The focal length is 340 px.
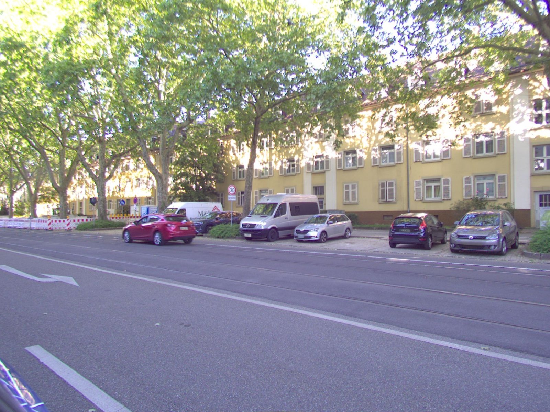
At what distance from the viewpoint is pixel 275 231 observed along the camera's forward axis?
18573mm

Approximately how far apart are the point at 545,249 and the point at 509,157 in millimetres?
14166

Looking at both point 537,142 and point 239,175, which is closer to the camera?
point 537,142

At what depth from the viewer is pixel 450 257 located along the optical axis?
11.5m

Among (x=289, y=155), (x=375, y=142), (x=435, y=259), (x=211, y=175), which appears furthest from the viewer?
(x=211, y=175)

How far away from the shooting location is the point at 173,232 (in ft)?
48.6

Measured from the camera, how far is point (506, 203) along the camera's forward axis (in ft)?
74.6

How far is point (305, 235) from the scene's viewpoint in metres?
17.1

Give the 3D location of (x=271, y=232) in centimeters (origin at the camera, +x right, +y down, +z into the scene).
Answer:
(-21, 139, 1827)

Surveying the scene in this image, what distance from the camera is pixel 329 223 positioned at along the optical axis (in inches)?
707

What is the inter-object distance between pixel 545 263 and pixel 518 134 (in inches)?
626

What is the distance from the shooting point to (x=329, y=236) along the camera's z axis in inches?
707

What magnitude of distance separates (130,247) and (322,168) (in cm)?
2082

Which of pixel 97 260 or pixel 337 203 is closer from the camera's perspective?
pixel 97 260

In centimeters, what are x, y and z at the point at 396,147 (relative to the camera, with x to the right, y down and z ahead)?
(982, -460, 2747)

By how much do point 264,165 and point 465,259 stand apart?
91.7 feet

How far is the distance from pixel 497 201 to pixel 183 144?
30576 mm

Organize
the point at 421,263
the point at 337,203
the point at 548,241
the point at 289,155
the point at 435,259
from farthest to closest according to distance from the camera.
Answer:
the point at 289,155, the point at 337,203, the point at 548,241, the point at 435,259, the point at 421,263

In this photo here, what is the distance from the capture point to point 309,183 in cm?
3269

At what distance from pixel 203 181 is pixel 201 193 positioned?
5.36 feet

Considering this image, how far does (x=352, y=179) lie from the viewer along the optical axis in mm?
30027

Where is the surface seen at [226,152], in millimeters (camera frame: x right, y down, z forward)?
(-5630, -6093, 40311)

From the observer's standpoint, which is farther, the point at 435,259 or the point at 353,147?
the point at 353,147
